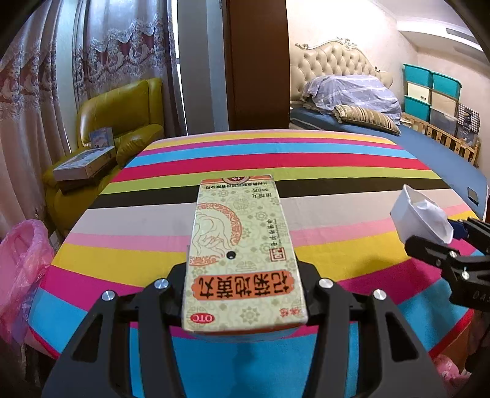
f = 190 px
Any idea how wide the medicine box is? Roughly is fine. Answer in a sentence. The real width of the medicine box is roughly 5 cm.
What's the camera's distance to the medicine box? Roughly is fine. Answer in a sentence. The camera is separated from the medicine box by 9 cm.
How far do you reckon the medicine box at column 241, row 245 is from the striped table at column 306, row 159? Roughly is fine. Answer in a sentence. As the crow flies, the medicine box to the striped table is 30 cm.
